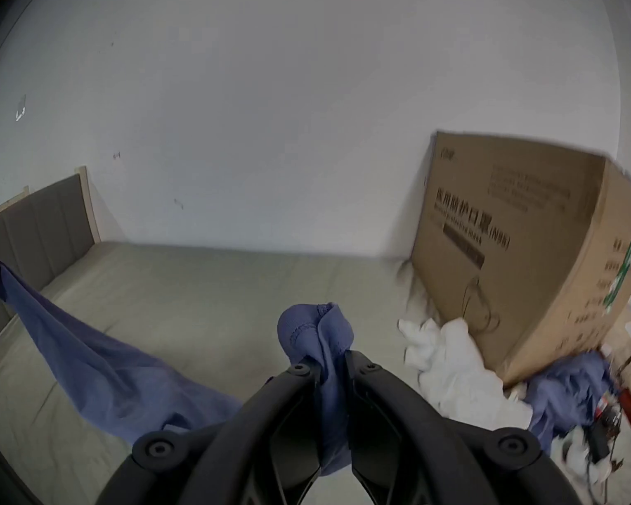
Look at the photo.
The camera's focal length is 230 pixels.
- dist the spot at (432, 122) to the spot at (259, 56), in centimeters? Just the number.
= 60.8
- Along the viewing direction, how far away is the spot at (214, 348), in centimeters? Just the number.
= 44.4
- For this image, determine the depth of the spot at (336, 283). Measure in centimeters. Just the number.
= 69.1
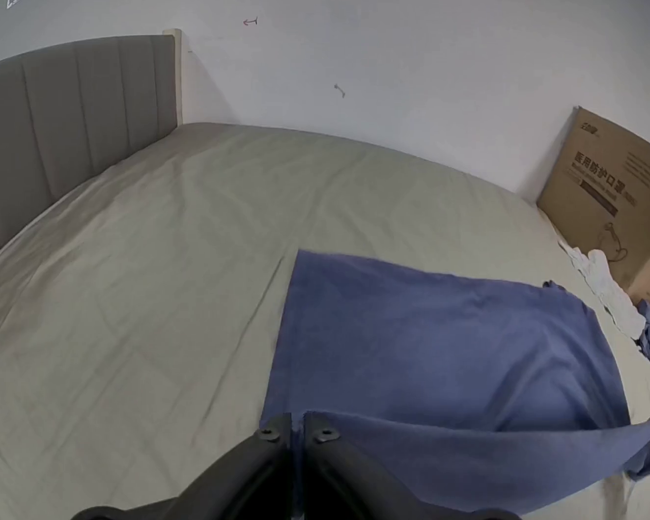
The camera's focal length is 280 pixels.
- dist the spot at (496, 305) to the spot at (238, 284), in centimeters? Just the number.
= 37.6
- Along the viewing direction, how far away is the spot at (224, 90), in centimeters? Just the number.
= 86.8
- For this image, determine the depth of the spot at (511, 173). Measure in centimeters. Just the number.
= 96.6
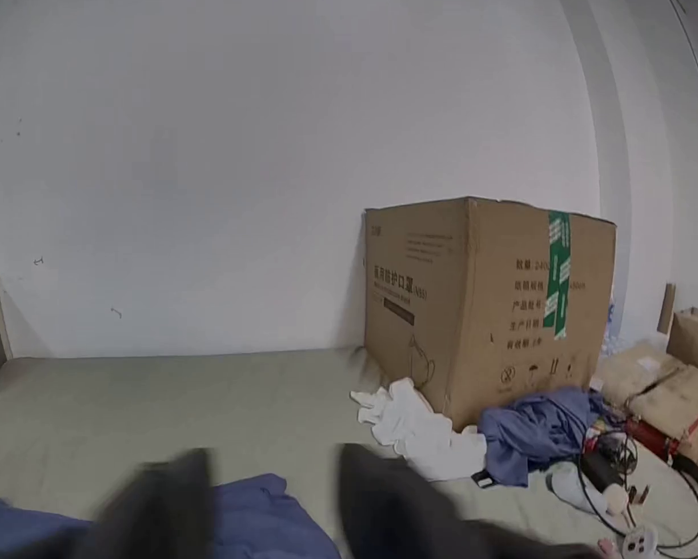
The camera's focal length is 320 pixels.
- dist the spot at (368, 240) to the spot at (370, 40), in centimeters? Just the number.
= 78.9
- Along the viewing direction, how far away is the spot at (13, 254), in centimeters? Just the number.
= 79.5
- For this image, determine the depth of the spot at (368, 240). Measure in centimeters. Just the number.
= 114.0
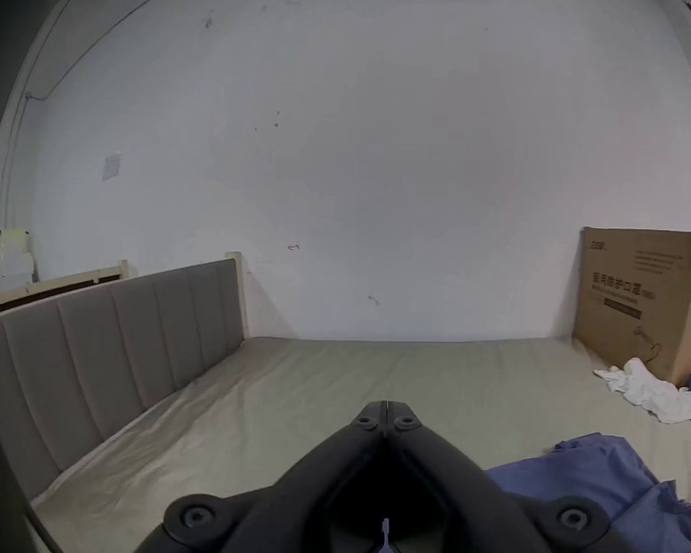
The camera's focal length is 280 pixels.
- dist the spot at (171, 344) to the spot at (232, 152), in centimeters? Just the number.
= 87.2
- Along the viewing direction, how far away is the spot at (441, 306), in centimeters? Just the number.
= 105.3
- For this image, determine the depth of the spot at (278, 398). Measure in centimeters. Just the number.
= 69.8
